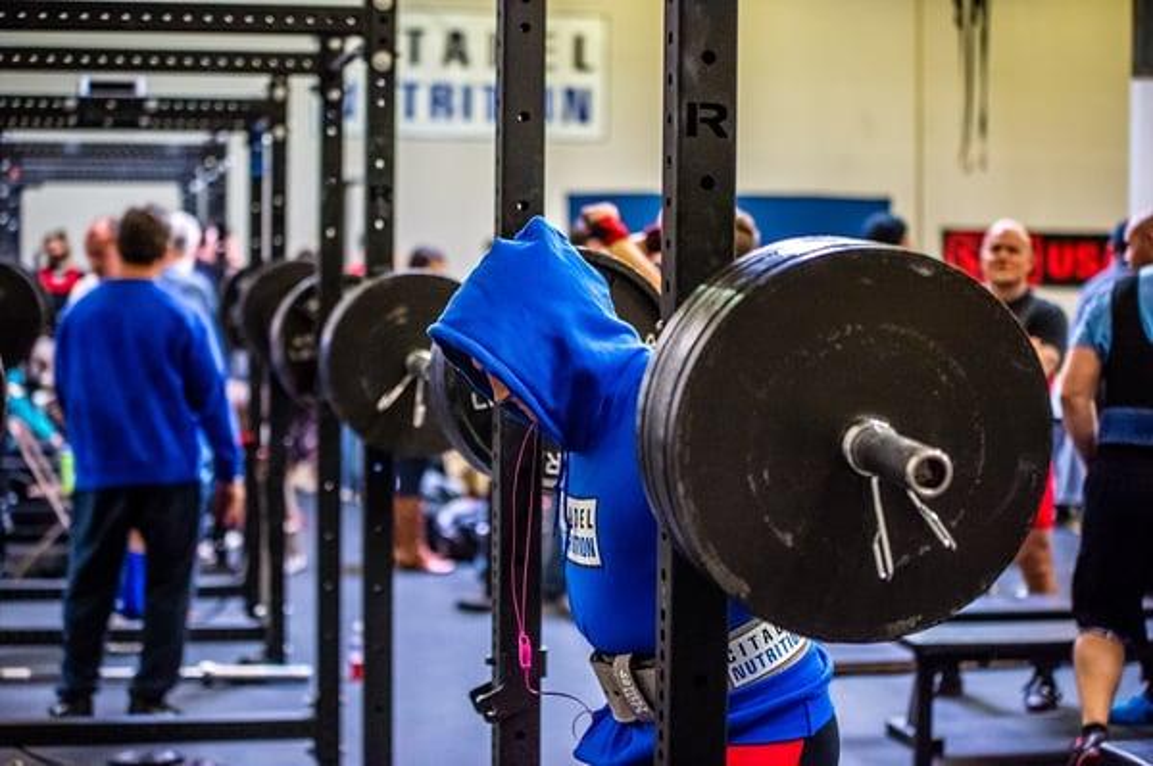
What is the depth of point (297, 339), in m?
4.277
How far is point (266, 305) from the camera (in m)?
5.387
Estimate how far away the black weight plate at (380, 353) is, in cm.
324.6
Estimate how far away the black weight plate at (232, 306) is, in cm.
665.6
